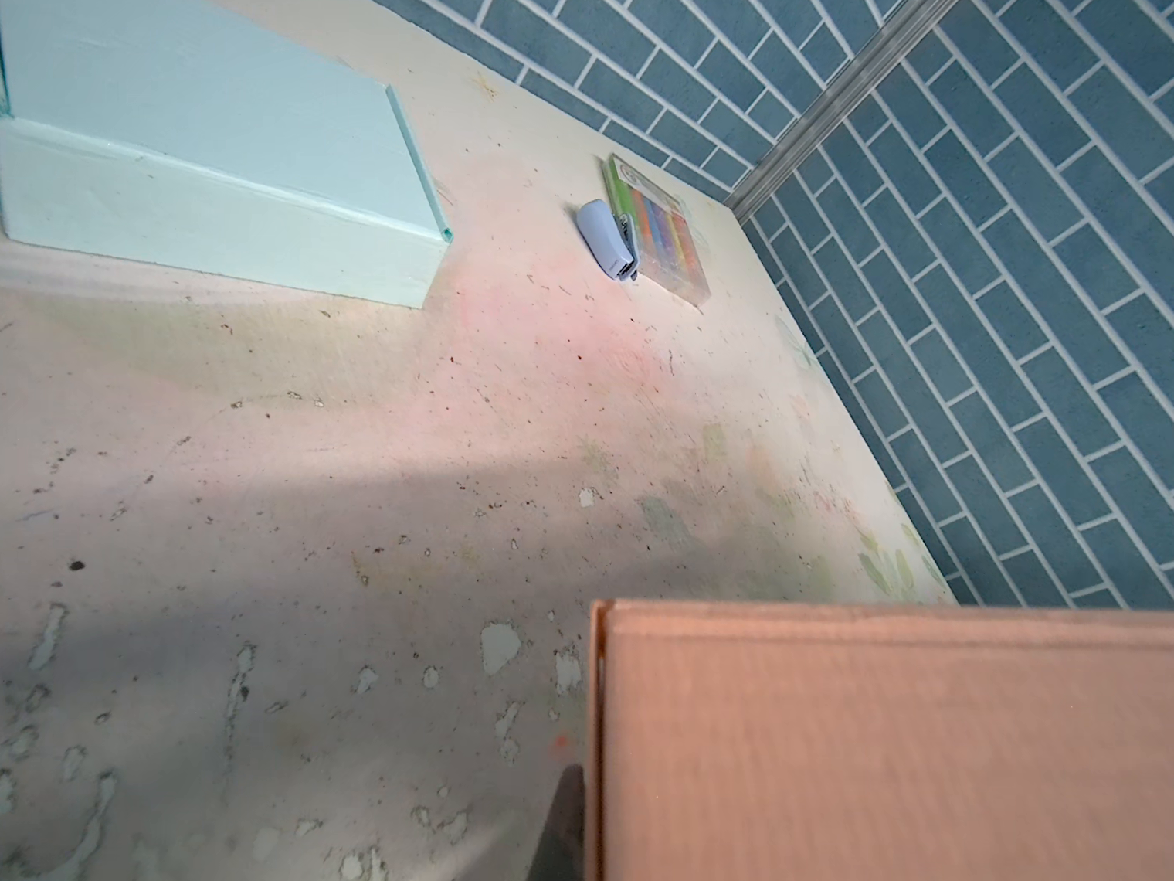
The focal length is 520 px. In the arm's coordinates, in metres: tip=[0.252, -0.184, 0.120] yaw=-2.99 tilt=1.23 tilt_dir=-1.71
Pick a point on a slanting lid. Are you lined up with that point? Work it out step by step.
Slanting lid: at (134, 64)
Spot straight below the gripper: (596, 787)
Gap right in the picture ≈ -0.156 m
Gap up in the picture ≈ 0.211 m
Picture right, in the arm's axes = (cos(yaw), sin(yaw)) = (cos(-2.99), sin(-2.99)) = (-0.989, -0.151)
Picture up, in the arm's axes = (-sin(yaw), cos(yaw)) = (0.151, -0.989)
Move = gap right × picture right + gap up × picture up = -0.156 × (-0.989, -0.151) + 0.211 × (0.151, -0.989) = (0.186, -0.185) m
New position = tip + move = (0.252, -0.184) + (0.186, -0.185) = (0.438, -0.369) m
Length of the move = √(0.186² + (-0.185)²) = 0.262 m
Lined up (within 0.02 m)? 0.262 ≥ 0.02, so no
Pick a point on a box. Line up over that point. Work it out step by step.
Box: at (175, 141)
Spot straight below the gripper: (596, 787)
Gap right in the picture ≈ -0.134 m
Gap up in the picture ≈ 0.186 m
Picture right, in the arm's axes = (cos(yaw), sin(yaw)) = (cos(-2.99), sin(-2.99)) = (-0.989, -0.151)
Picture up, in the arm's axes = (-sin(yaw), cos(yaw)) = (0.151, -0.989)
Move = gap right × picture right + gap up × picture up = -0.134 × (-0.989, -0.151) + 0.186 × (0.151, -0.989) = (0.161, -0.164) m
New position = tip + move = (0.252, -0.184) + (0.161, -0.164) = (0.413, -0.348) m
Length of the move = √(0.161² + (-0.164)²) = 0.230 m
Lined up to begin with (within 0.02 m)? 0.230 ≥ 0.02, so no
